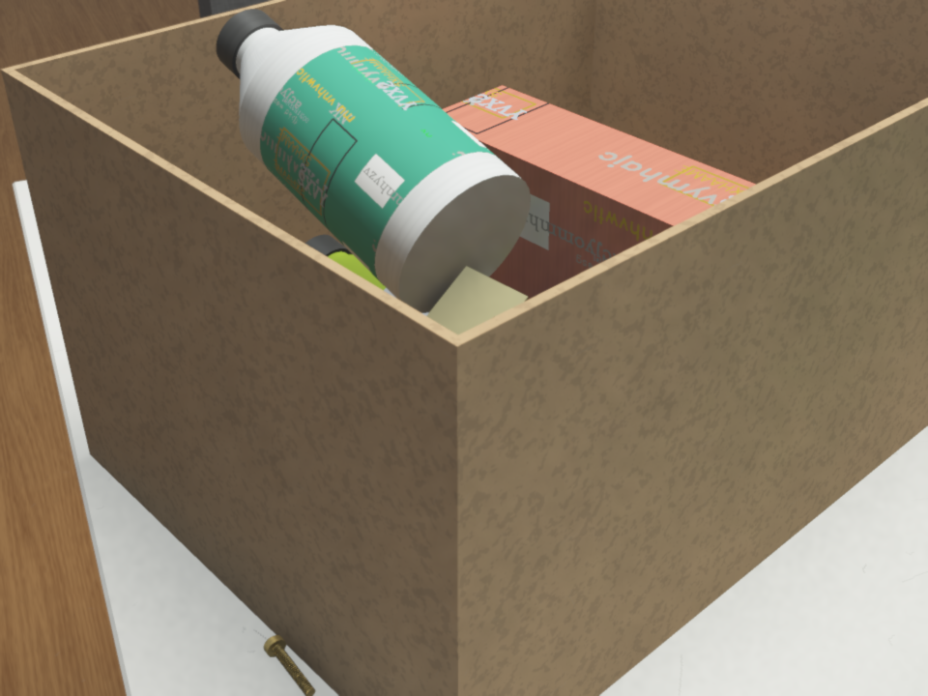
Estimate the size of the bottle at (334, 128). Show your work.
Real span ≈ 16.4 cm
Edge pixels: (222, 29), (495, 270)
Span in pixels = √((495 − 222)² + (270 − 29)²) = 364 px
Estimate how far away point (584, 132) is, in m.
0.606
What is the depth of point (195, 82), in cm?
58.0
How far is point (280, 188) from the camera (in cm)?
64.5
